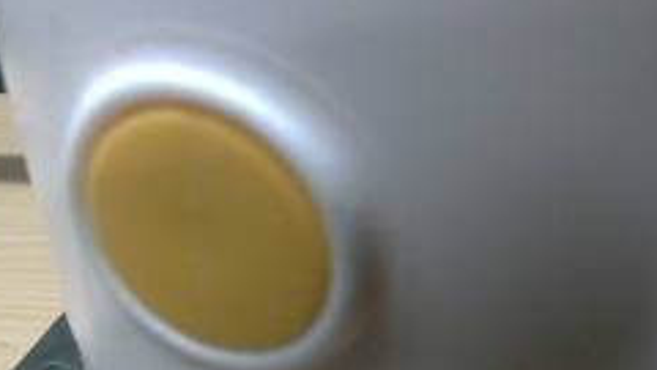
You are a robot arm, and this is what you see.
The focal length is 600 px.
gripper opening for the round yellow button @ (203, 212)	0.021 m
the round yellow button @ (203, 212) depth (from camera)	0.045 m
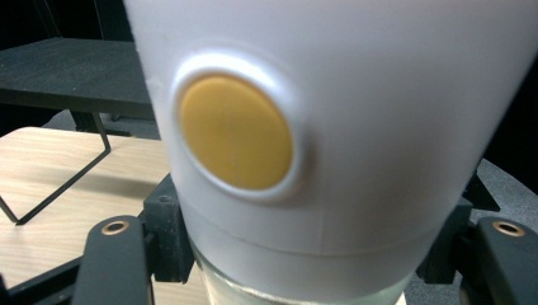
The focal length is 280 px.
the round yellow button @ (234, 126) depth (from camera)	0.044 m
